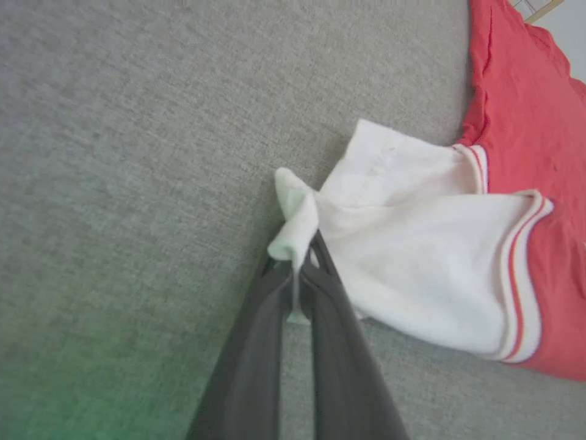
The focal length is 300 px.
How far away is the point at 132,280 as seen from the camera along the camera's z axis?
8.4 centimetres

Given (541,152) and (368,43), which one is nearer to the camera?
(368,43)

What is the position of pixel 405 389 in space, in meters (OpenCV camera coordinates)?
(0.045, 0.068, 0.122)

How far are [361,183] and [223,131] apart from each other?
0.201 ft

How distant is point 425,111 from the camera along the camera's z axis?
0.157m

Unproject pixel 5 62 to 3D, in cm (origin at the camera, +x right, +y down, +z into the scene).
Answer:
(-8.2, -4.5, 7.8)

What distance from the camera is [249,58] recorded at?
0.377ft

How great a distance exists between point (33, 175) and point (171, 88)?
1.92 inches

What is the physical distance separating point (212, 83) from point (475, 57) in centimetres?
18.4

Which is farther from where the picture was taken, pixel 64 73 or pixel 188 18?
pixel 188 18

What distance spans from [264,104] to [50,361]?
0.337ft

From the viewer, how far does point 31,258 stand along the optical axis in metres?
0.074

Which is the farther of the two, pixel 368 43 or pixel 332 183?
pixel 368 43

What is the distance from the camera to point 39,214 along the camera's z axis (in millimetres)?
77

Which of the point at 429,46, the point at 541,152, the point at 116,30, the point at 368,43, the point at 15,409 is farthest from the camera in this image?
the point at 541,152

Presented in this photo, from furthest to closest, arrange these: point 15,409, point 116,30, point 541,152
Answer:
point 541,152
point 116,30
point 15,409

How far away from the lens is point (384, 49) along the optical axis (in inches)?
6.06

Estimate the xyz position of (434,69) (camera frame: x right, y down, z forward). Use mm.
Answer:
(81, -87, 170)

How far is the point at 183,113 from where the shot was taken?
99mm

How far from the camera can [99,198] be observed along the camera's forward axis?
8.4 cm

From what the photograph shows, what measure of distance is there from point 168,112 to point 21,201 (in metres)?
0.049

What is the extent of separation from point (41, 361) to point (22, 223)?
0.116 ft

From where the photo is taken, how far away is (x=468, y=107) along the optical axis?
181 millimetres
